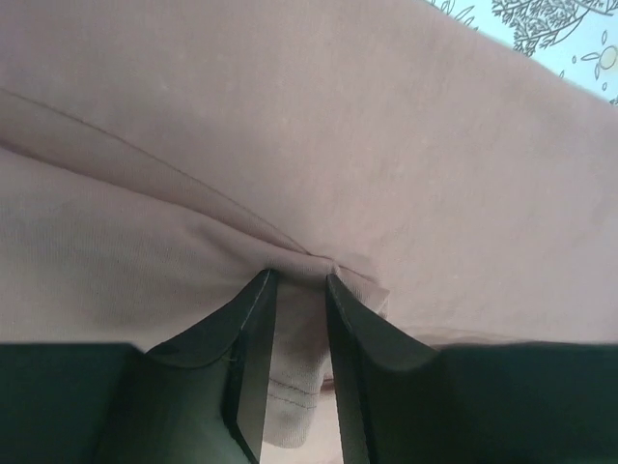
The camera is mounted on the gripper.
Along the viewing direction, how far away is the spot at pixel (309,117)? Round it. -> Roughly 13 cm from the viewpoint.
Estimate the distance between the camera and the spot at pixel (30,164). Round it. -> Roughly 12 cm from the viewpoint.
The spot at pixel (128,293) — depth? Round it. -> The camera is 14 cm from the spot at pixel (128,293).
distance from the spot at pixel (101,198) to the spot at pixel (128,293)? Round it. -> approx 4 cm
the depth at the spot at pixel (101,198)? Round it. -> 13 cm from the camera.
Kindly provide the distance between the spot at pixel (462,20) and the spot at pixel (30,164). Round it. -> About 15 cm, straight-line.
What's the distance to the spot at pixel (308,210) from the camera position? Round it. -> I'd estimate 15 cm.
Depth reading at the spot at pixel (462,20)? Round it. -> Around 14 cm.
